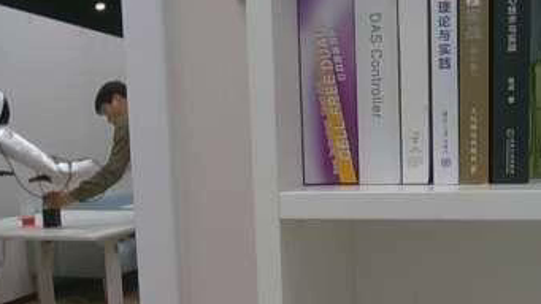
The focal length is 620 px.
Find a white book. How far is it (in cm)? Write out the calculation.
Location: (375, 5)
Endpoints: (357, 65), (397, 63)
Span in pixels = √((397 − 357)² + (65 − 63)²) = 40 px
Actual span ≈ 2.9 cm
Distance from the camera = focal length × actual span ÷ span in pixels = 620 × 2.9 ÷ 40 = 45.0 cm
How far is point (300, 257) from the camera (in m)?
0.473
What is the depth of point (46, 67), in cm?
487.8
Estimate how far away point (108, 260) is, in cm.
307.9
